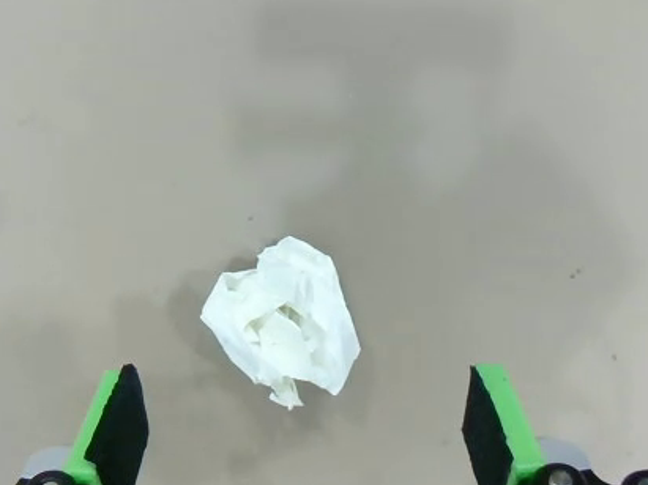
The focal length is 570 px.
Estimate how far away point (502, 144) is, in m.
0.174
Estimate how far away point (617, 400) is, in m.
0.184
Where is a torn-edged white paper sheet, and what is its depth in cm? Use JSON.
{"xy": [279, 320], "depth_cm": 16.4}
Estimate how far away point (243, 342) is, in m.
0.166
